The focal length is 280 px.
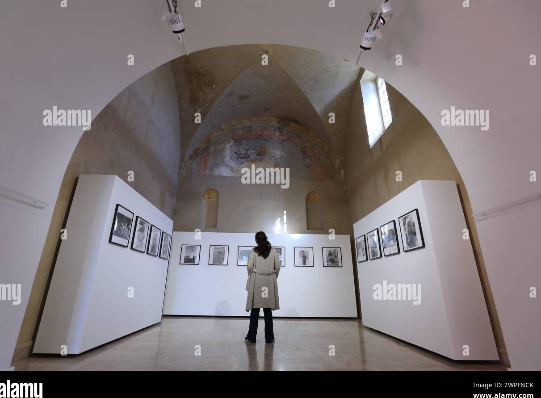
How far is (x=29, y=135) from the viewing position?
2.80m

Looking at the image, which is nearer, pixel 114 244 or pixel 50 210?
pixel 50 210

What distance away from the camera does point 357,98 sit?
11.6m

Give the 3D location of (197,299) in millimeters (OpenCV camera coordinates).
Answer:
(-2771, 3770, 10555)

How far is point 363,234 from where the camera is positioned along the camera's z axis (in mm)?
8641

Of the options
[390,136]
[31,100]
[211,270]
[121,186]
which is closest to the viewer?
[31,100]

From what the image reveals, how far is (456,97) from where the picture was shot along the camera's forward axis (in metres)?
3.16

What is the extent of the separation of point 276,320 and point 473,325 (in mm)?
6297

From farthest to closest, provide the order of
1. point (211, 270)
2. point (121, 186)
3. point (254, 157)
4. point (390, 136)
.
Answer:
point (254, 157), point (211, 270), point (390, 136), point (121, 186)

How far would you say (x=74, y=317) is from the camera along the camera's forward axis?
435 centimetres

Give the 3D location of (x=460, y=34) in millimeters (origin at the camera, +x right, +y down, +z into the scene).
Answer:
(1819, -1578, 2719)

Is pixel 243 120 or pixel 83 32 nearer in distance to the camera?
pixel 83 32

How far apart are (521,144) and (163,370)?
446 centimetres

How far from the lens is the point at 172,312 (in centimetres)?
1031

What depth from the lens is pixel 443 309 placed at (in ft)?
15.1

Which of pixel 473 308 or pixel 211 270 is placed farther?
pixel 211 270

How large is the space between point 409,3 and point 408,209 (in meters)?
3.92

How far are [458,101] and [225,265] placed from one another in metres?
9.42

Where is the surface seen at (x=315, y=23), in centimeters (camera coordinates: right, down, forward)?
(53, -208, 333)

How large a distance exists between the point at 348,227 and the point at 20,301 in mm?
11545

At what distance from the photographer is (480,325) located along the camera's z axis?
4.50 m

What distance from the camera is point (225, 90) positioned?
12.0m
